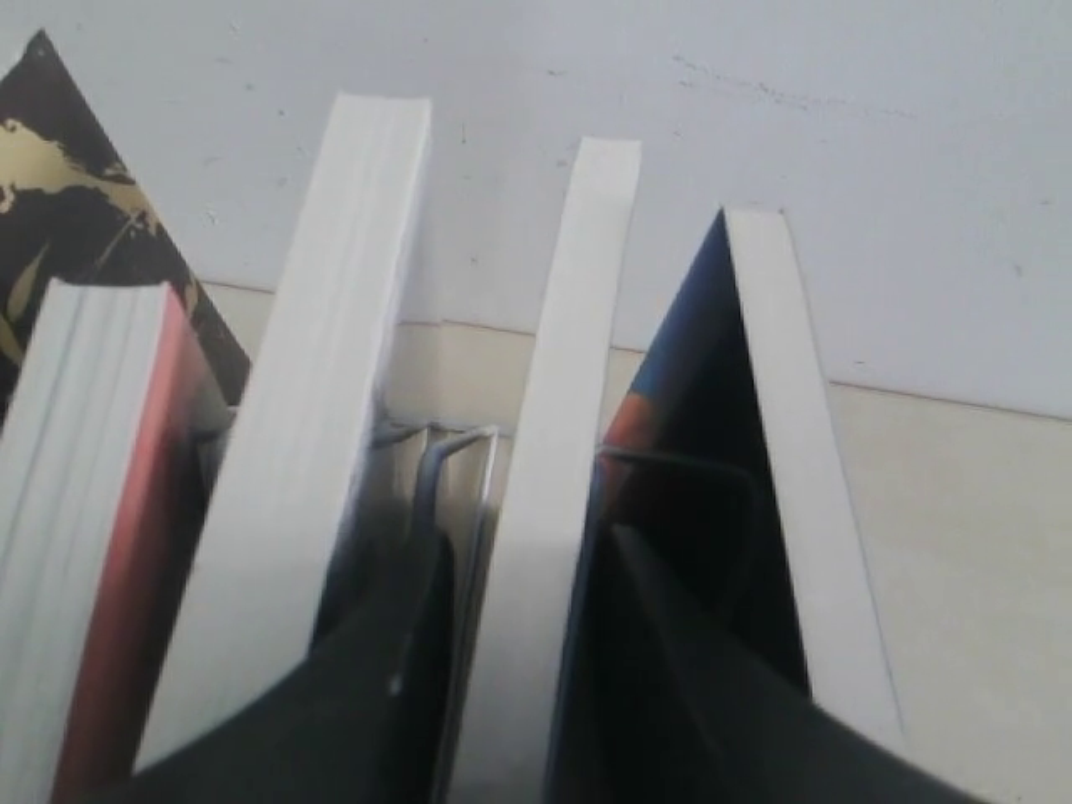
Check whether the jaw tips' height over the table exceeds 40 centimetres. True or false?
False
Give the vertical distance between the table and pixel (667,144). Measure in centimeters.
It's 12.3 centimetres up.
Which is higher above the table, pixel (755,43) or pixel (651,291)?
It's pixel (755,43).
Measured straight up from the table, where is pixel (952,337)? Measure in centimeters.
It's 4.6 centimetres up.
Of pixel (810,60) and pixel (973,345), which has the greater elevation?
Pixel (810,60) is higher.
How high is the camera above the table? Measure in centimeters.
It's 31.4 centimetres up.
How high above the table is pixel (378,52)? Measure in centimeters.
Its height is 14.2 centimetres.
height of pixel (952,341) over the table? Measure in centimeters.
It's 4.3 centimetres up.
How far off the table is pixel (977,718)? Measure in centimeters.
It's 0.0 centimetres up.
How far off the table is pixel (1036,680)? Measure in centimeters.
Its height is 0.0 centimetres.
